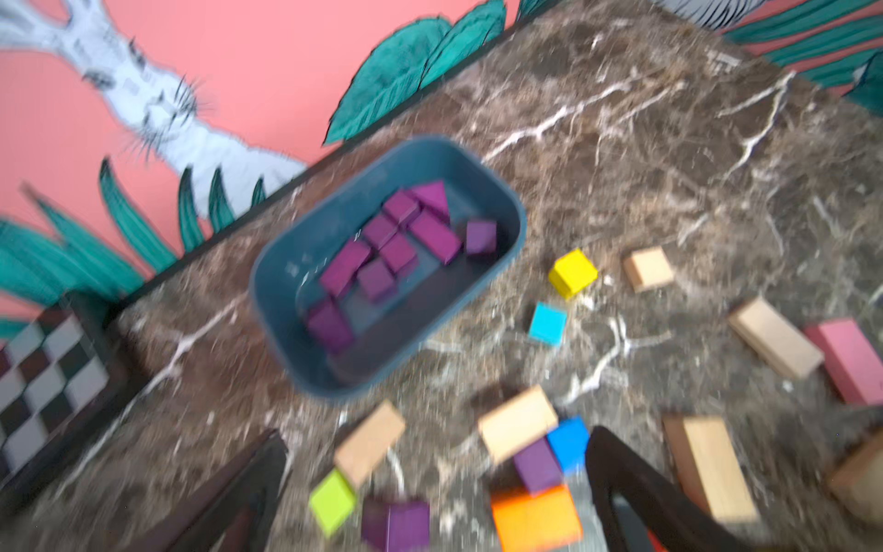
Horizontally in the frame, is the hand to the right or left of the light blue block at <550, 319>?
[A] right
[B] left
B
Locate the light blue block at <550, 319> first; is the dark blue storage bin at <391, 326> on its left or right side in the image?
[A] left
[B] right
A
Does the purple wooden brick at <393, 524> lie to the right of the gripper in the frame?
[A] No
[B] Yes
A
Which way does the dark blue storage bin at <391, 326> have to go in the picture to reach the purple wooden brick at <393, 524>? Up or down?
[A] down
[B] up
A
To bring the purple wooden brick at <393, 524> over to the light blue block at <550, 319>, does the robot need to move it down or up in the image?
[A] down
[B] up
B
